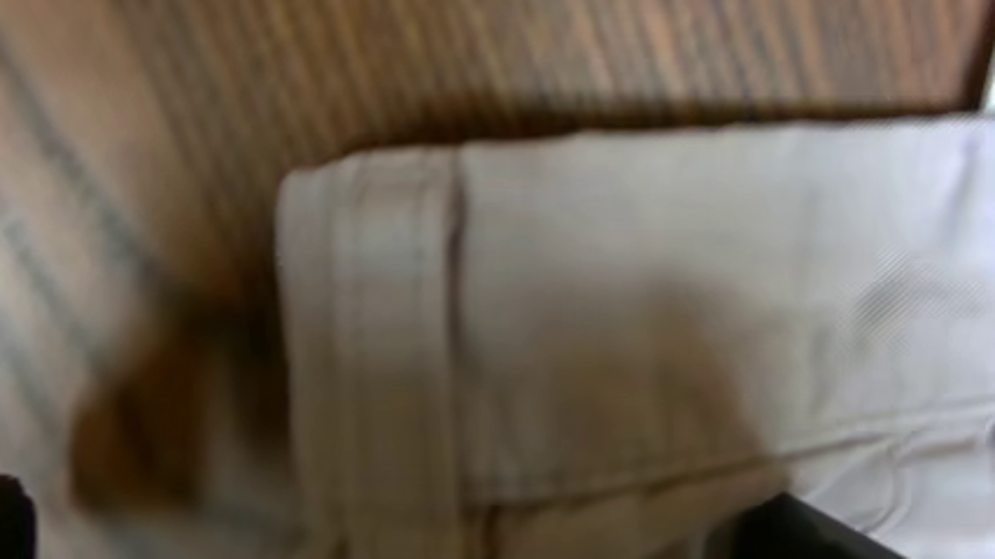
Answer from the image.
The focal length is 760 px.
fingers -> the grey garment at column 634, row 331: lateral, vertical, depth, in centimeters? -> Right: 3.3 centimetres, up: 1.9 centimetres, forward: 1.6 centimetres
